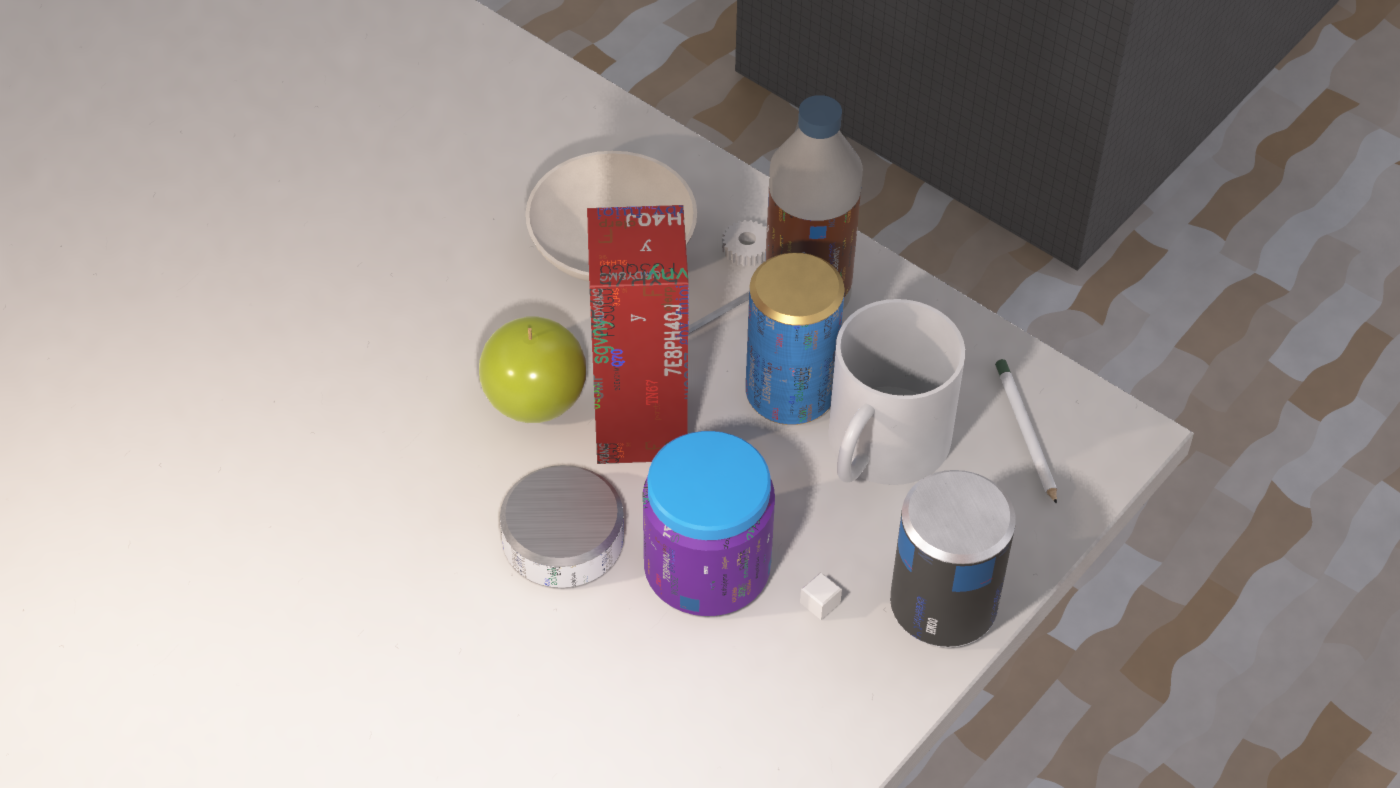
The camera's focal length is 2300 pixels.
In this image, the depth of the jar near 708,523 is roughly five feet.
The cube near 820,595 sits five feet from the camera.
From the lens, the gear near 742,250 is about six feet away.
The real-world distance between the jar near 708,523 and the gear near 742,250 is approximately one foot.
